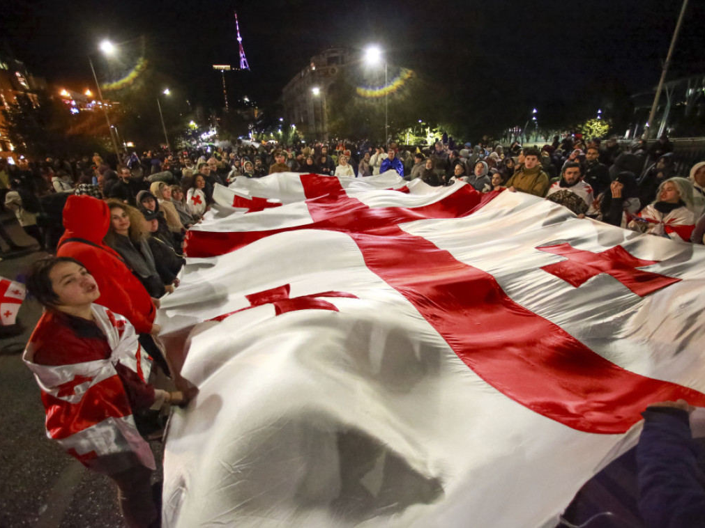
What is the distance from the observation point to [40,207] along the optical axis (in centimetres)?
637

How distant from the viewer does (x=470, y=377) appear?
196 centimetres

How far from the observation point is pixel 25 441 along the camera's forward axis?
8.64 ft

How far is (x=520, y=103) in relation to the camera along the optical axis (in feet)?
75.4

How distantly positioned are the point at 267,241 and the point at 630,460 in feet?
10.4

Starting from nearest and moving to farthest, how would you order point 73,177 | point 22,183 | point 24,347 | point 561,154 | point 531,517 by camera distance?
point 531,517 → point 24,347 → point 22,183 → point 561,154 → point 73,177

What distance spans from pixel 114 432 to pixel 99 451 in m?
0.09

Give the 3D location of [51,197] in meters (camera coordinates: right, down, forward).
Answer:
(-5.10, -1.13, 5.89)

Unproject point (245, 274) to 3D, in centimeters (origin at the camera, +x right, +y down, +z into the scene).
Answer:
(-100, 10, 323)

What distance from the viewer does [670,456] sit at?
1055 mm

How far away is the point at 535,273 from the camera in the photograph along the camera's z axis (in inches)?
109

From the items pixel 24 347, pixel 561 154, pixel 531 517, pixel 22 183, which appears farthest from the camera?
pixel 561 154

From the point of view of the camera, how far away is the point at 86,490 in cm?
225

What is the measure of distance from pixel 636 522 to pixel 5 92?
189 feet

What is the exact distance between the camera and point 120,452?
60.1 inches

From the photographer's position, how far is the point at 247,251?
3.59m

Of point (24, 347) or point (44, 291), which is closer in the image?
point (44, 291)

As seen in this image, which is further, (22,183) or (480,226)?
(22,183)

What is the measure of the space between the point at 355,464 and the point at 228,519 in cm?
52

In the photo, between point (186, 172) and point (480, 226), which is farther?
point (186, 172)

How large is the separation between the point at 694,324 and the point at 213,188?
5805 mm

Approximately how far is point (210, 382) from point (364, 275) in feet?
4.91

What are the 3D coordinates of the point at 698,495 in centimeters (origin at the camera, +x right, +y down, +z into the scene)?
(95, 64, 95)
